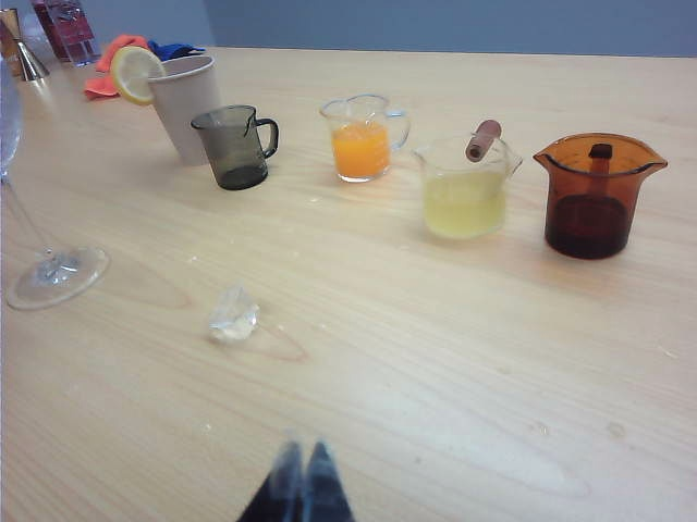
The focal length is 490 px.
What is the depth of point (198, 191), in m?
0.468
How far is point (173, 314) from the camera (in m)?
0.328
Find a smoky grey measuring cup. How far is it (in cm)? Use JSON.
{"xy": [234, 147], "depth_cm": 44.2}
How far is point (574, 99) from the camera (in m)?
0.524
